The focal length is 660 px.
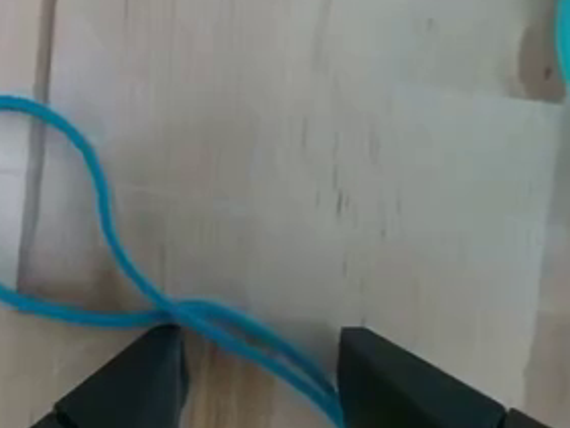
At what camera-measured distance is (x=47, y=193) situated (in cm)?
9.2

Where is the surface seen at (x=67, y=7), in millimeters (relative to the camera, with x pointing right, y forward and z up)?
(-31, 91, 29)

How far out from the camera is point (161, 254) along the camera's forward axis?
0.096 meters

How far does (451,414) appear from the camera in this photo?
75 millimetres

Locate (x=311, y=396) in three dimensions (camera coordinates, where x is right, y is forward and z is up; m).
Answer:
(0.004, 0.101, -0.028)

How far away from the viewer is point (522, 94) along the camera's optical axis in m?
0.104

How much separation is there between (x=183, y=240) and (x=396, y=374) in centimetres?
3.5

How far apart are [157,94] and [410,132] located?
0.038 metres

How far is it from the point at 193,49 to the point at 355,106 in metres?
0.025

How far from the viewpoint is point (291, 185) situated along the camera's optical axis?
99mm

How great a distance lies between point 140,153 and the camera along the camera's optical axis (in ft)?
0.310

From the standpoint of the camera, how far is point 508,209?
10.5 centimetres

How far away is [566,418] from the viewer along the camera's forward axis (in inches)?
4.28

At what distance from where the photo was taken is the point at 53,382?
0.308 feet

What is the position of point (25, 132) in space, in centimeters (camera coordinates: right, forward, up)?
(-3.7, 9.1, 1.2)

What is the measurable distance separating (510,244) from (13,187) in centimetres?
7.5

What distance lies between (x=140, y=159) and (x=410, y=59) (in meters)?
0.042
